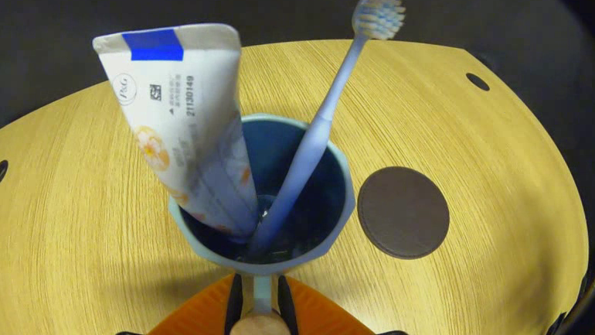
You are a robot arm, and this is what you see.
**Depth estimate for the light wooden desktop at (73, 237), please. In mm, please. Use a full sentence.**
Seen from the camera, the light wooden desktop at (73, 237) lies at a depth of 192 millimetres.

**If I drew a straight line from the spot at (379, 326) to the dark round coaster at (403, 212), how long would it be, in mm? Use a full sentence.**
The actual distance between the spot at (379, 326) and the dark round coaster at (403, 212) is close to 136 millimetres.

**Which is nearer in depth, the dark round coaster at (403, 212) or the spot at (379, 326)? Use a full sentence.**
Of the dark round coaster at (403, 212) and the spot at (379, 326), the shallower in depth is the spot at (379, 326).

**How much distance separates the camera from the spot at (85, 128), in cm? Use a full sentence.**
The camera sees the spot at (85, 128) at a depth of 27.6 centimetres.

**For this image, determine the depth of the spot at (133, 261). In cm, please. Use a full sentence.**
The spot at (133, 261) lies at roughly 19.3 centimetres from the camera.

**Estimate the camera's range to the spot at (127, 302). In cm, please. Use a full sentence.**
The spot at (127, 302) lies at roughly 16.7 centimetres from the camera.

